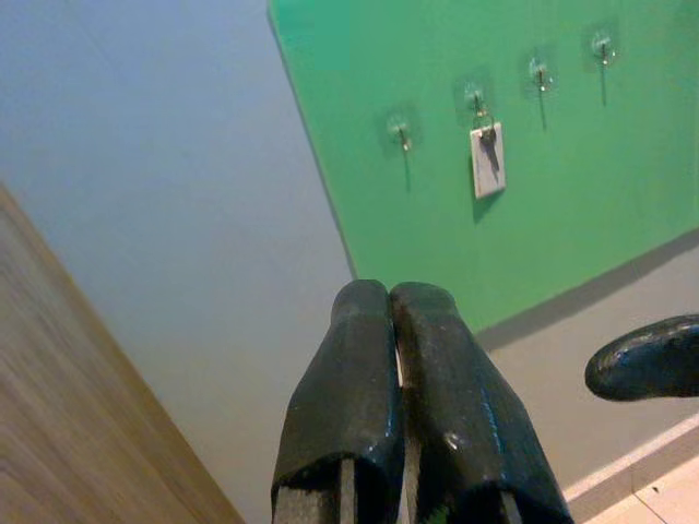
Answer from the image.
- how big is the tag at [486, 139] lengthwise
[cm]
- 8.0 cm end to end.
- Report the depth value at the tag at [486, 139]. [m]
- 0.518 m.
